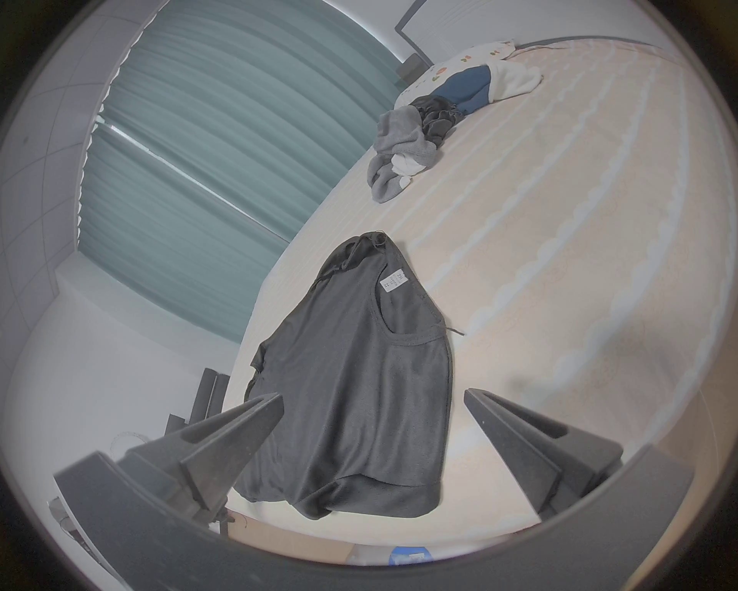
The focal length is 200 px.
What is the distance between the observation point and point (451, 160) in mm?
305

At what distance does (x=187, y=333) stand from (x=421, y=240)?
2.803 metres

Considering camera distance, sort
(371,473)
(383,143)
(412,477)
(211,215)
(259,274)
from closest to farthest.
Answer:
(412,477), (371,473), (383,143), (211,215), (259,274)

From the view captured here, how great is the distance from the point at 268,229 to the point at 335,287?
4.912ft

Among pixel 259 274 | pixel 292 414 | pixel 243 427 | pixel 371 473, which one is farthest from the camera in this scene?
pixel 259 274

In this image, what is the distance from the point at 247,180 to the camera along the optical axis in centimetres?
125.4

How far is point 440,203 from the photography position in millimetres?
273

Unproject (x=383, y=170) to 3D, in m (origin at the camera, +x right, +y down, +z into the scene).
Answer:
(0.037, -0.311, 0.442)

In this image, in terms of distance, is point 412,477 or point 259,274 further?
point 259,274

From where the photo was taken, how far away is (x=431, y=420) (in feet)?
0.459

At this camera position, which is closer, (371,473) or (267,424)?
(267,424)

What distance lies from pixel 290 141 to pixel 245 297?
5.081 feet

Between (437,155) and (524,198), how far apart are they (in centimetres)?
26.6

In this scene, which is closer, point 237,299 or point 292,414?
point 292,414

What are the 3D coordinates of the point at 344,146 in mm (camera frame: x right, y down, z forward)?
(-179, -1111, 1258)

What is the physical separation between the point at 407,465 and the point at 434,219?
290 mm

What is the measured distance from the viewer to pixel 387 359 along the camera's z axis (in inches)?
8.01

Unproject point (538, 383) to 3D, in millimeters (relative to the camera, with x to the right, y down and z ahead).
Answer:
(116, 59, 103)

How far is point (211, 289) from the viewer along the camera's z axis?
5.756 ft

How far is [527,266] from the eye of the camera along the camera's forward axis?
143mm

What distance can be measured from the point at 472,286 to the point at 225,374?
8.810 ft

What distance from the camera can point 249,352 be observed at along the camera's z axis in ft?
2.473

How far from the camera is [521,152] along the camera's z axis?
7.46 inches
